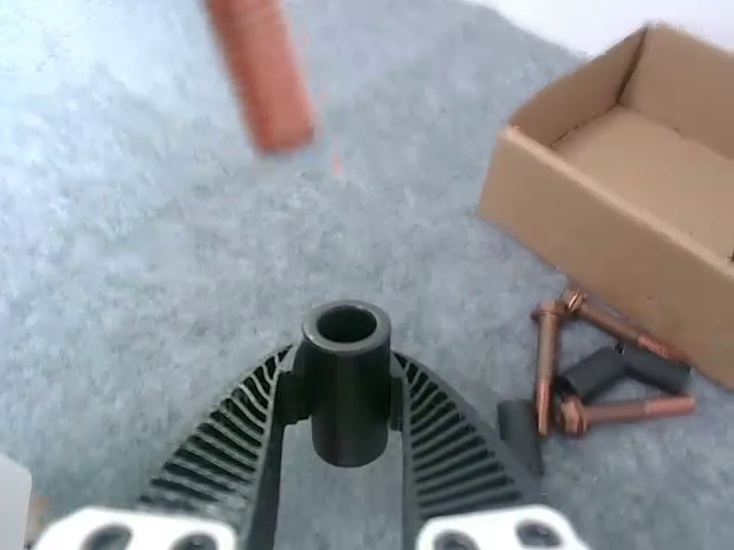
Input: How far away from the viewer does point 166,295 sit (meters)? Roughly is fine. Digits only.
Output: 0.31
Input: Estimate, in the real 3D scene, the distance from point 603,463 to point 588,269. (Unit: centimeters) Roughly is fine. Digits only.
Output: 11
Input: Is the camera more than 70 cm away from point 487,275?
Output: No
